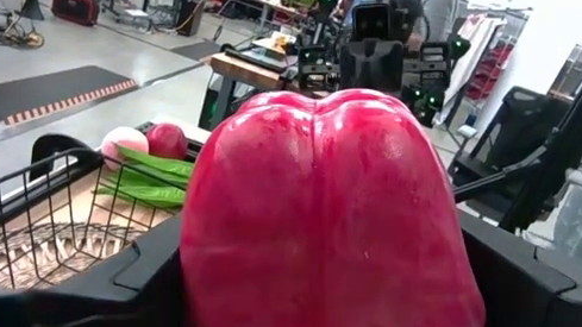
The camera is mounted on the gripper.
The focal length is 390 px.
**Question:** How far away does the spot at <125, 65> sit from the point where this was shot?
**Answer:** 12.6ft

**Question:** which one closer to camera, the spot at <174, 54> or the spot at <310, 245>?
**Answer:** The spot at <310, 245>

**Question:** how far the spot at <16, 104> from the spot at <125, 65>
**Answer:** 4.8ft

